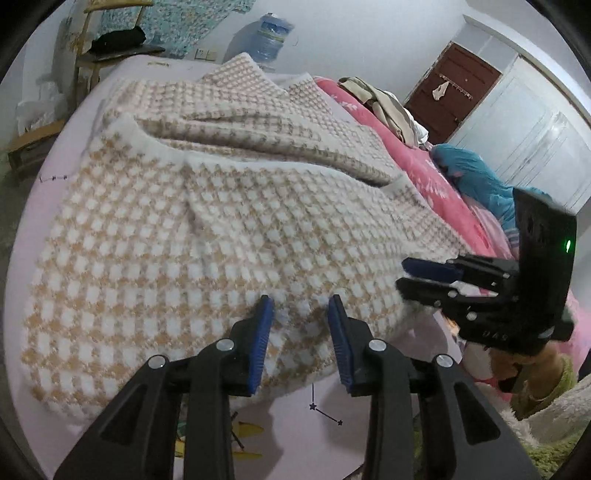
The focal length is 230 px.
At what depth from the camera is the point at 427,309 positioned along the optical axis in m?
0.179

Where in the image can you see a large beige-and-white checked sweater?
(184, 240)

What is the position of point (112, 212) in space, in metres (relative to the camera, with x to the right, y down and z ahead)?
(-0.115, -0.023, 0.107)

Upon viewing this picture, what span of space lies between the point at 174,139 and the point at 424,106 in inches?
130.37

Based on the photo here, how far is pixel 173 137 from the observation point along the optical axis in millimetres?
159

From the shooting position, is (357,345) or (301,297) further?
(301,297)

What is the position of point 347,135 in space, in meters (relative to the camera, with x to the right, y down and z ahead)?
(0.086, -0.187, 0.337)

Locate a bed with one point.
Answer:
[44,206]

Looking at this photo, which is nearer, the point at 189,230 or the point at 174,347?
the point at 174,347

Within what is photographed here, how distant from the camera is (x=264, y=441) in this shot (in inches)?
3.61

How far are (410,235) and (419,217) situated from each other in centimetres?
6.5

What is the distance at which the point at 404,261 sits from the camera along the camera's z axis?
0.191 metres

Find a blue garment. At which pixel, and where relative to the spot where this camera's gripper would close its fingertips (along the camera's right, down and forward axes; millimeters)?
(477, 181), offset (747, -309, 550)

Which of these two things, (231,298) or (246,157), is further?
(246,157)

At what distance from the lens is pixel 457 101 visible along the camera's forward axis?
1.833 metres

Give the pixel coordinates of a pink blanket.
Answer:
(424, 165)

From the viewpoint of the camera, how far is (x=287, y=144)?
203 mm

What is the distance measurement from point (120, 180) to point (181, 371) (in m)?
0.130

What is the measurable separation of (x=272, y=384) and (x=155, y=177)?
154mm

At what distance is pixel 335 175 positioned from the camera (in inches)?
8.34

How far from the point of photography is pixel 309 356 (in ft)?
0.403
